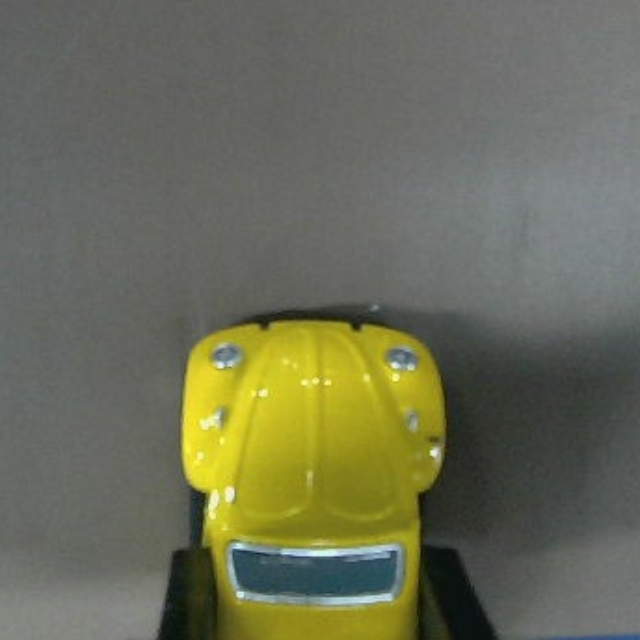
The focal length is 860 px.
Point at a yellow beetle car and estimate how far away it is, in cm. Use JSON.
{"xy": [311, 419], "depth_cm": 14.8}
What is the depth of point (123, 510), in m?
0.18
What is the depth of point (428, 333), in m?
0.18
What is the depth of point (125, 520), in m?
0.18
